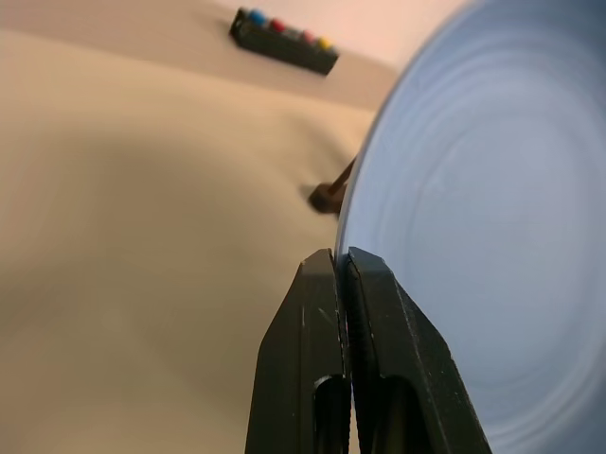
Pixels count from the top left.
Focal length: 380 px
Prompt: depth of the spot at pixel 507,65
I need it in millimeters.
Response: about 131 mm

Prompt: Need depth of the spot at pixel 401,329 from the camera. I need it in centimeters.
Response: about 6.7 cm

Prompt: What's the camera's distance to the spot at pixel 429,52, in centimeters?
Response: about 10.8 cm

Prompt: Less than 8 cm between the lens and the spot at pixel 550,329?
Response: no

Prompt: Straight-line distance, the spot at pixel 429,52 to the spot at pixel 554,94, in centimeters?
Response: about 7.1 cm

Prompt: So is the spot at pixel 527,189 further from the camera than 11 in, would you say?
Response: no

